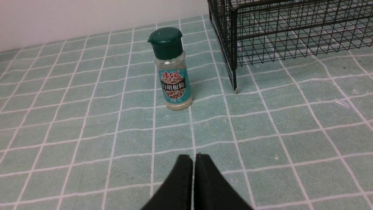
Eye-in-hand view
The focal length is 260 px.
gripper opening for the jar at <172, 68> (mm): 34
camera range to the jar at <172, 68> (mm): 303
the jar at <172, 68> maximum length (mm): 104
